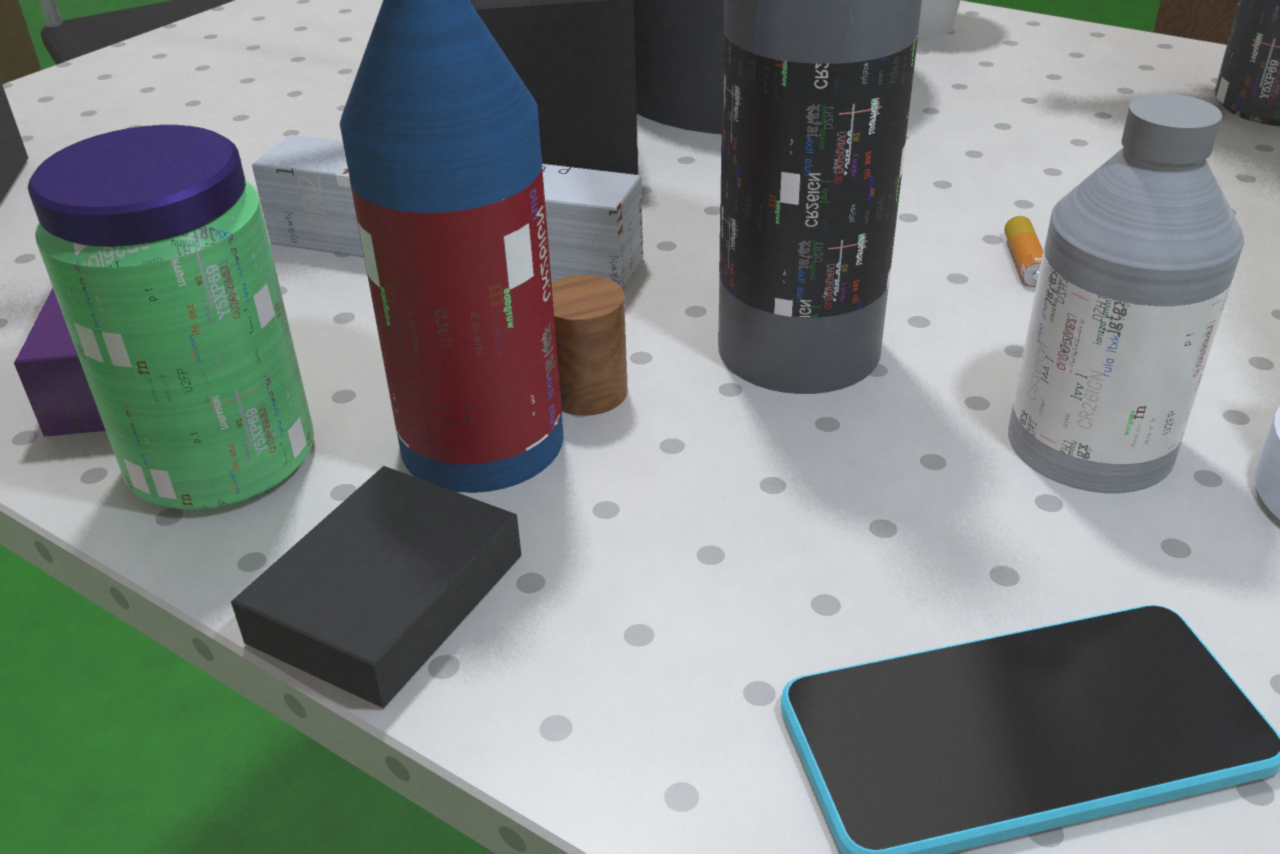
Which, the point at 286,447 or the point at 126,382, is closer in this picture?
the point at 126,382

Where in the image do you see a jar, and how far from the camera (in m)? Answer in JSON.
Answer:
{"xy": [175, 312], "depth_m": 0.422}

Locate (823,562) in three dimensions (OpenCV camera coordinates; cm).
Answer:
(6.8, 5.1, 44.8)

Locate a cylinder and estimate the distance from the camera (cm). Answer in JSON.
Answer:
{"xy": [590, 344], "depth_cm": 50.3}

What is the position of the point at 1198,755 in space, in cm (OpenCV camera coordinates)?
(17.0, 10.0, 36.5)

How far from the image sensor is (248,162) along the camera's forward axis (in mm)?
743

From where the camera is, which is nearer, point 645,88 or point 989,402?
point 989,402

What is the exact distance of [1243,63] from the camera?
29.14 inches

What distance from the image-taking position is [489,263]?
426 mm

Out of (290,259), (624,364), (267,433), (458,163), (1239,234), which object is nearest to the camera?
(458,163)

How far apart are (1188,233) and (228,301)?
0.338 m

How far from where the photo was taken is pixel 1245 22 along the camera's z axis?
732 millimetres

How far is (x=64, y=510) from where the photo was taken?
1.584 feet

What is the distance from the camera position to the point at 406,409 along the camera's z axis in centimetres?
47.1

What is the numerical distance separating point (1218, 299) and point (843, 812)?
23.0cm

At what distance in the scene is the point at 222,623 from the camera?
1.414ft

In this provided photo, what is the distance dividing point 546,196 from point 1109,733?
14.03 inches

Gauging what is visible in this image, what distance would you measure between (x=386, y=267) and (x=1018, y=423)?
0.259 metres

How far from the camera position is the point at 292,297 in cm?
61.2
